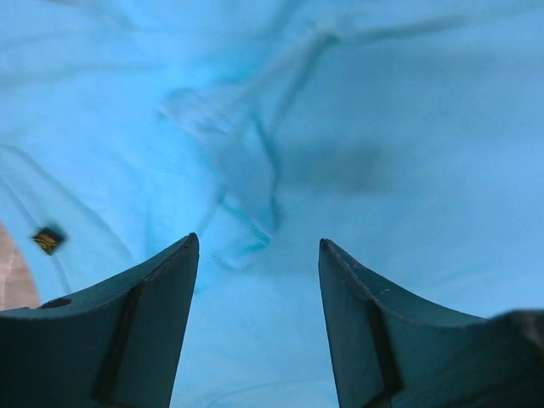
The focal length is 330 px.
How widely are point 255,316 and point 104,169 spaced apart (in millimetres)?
146

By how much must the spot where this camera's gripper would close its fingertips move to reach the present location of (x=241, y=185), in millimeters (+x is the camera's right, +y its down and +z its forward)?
(-12, -30, 59)

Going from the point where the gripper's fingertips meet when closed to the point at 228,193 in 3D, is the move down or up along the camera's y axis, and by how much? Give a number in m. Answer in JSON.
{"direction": "up", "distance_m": 0.026}

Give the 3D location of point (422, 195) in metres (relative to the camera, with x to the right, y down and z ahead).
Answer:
(0.097, -0.007, 0.211)

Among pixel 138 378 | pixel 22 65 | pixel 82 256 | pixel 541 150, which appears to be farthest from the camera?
pixel 82 256

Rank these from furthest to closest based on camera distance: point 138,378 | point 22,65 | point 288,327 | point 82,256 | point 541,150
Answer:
1. point 288,327
2. point 82,256
3. point 541,150
4. point 22,65
5. point 138,378

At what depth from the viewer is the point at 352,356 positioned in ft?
0.290

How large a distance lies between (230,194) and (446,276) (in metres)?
0.163

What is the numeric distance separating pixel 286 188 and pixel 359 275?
11.6cm

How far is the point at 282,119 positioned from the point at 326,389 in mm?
228

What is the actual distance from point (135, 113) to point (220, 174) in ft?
0.194

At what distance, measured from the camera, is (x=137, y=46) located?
17.2 centimetres

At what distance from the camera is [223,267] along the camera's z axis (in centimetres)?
23.1

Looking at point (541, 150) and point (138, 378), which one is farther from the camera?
point (541, 150)

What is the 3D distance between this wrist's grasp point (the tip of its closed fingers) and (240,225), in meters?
0.070

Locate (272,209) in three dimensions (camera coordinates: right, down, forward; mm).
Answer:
(1, 2, 215)

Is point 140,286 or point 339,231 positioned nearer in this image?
point 140,286

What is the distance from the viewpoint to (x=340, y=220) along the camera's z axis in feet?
0.716

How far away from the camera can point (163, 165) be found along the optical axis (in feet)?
0.660

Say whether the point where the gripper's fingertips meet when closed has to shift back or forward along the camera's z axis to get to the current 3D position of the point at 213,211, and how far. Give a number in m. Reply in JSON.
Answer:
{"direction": "forward", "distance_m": 0.065}

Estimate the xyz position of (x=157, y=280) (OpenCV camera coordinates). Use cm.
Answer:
(-3.3, 2.2, 9.7)

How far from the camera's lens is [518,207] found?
8.43 inches

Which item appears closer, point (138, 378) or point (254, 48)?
point (138, 378)

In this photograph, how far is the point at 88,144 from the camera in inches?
7.68

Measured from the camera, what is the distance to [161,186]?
206 millimetres

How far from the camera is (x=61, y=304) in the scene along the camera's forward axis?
2.85 inches

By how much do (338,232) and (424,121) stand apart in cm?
8.5
